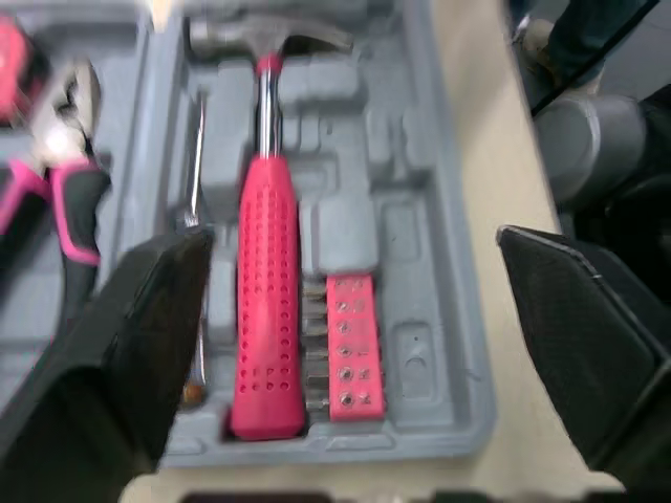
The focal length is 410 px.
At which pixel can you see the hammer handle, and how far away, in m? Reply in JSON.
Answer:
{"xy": [262, 293], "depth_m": 0.142}

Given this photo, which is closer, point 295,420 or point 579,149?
point 295,420

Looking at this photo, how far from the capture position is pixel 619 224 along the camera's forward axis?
0.304m

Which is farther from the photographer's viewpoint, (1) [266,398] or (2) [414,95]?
(2) [414,95]

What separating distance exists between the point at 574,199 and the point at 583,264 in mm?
300

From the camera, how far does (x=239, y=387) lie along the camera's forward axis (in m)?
0.132

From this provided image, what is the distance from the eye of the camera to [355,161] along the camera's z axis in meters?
0.176

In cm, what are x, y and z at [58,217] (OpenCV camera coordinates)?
(-10.6, -1.3, 15.3)

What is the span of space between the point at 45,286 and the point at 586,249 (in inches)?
7.02

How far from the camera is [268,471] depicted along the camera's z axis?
0.142 metres

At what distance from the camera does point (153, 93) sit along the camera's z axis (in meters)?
0.169

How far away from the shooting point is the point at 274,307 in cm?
14.1

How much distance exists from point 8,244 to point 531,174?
217 millimetres

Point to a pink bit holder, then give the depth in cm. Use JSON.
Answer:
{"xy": [350, 346], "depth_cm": 13.6}

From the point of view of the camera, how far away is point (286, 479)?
14.0 centimetres

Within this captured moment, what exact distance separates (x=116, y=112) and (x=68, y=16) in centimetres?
5.9

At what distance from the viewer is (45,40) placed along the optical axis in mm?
188

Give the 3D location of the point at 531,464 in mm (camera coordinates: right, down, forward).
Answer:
(66, 72, 136)

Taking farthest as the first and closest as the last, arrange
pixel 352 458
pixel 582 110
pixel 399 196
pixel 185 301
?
pixel 582 110 > pixel 399 196 > pixel 352 458 > pixel 185 301
